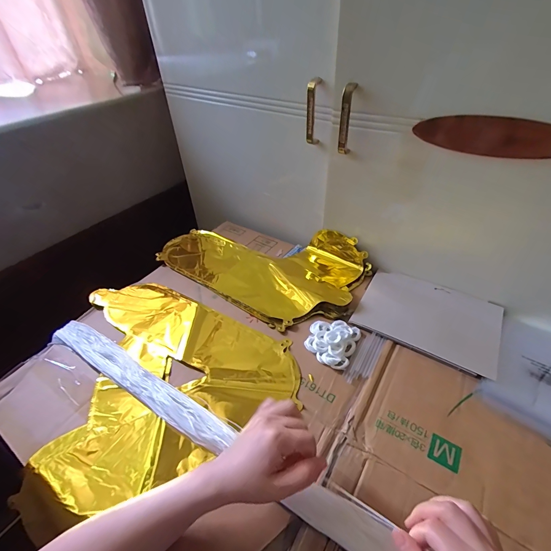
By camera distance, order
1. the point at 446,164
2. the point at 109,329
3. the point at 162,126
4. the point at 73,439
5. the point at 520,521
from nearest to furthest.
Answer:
the point at 520,521
the point at 73,439
the point at 446,164
the point at 109,329
the point at 162,126

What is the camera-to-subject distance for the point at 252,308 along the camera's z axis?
55.8 cm

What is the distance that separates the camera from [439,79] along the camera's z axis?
62.2 cm

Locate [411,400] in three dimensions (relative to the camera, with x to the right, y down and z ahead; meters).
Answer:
(0.185, 0.170, 0.426)

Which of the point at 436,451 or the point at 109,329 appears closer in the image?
the point at 436,451

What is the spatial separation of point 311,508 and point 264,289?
340 mm

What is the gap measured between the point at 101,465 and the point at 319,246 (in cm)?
52.2

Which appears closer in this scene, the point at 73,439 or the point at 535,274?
the point at 73,439

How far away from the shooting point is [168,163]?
1074 millimetres

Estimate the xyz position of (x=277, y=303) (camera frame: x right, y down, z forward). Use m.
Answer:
(0.003, 0.050, 0.560)

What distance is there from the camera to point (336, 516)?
334 millimetres

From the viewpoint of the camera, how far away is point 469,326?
1.670ft

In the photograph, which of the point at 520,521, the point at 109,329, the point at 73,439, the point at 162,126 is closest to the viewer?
the point at 520,521

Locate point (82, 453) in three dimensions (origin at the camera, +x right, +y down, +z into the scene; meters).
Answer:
(-0.245, 0.226, 0.392)

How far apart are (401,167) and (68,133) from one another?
75.8cm

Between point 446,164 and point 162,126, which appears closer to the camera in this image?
point 446,164

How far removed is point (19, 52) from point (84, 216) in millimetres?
794

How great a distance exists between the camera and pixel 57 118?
2.290 ft

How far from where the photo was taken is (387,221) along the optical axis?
22.86 inches

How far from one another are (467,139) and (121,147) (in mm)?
886

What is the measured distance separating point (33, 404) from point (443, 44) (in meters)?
0.935

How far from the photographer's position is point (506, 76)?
23.41 inches

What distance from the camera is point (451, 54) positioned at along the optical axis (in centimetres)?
59.6
